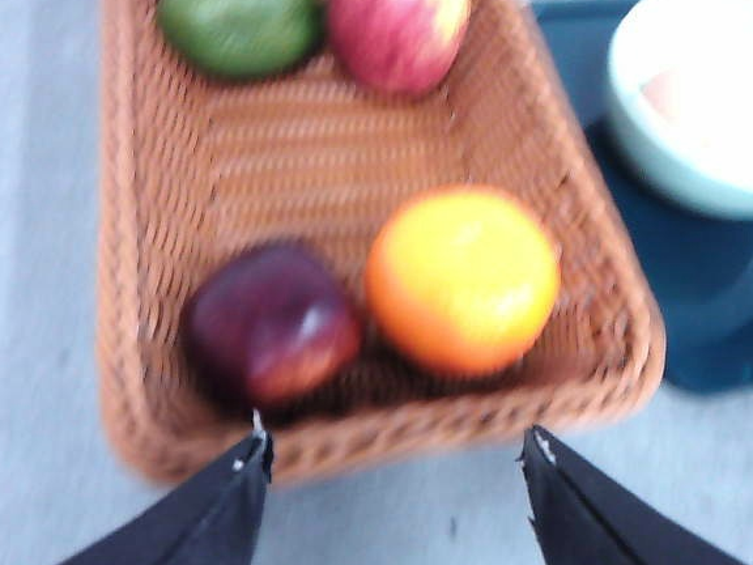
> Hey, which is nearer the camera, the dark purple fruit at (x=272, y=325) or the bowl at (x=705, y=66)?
dark purple fruit
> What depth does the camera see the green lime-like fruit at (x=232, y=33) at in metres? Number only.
0.286
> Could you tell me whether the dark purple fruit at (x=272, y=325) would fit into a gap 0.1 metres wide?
yes
